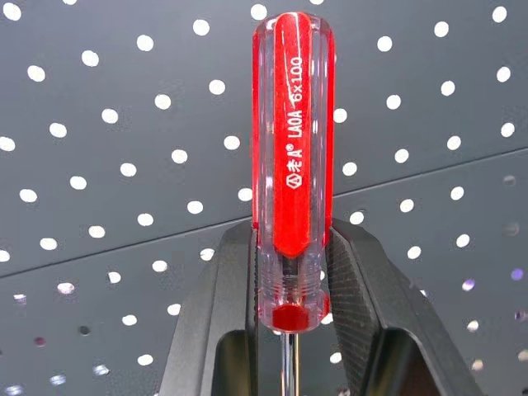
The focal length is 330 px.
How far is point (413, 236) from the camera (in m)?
0.152
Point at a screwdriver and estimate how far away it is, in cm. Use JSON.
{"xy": [294, 51], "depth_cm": 8.3}
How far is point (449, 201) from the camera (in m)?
0.149
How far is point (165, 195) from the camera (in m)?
0.142
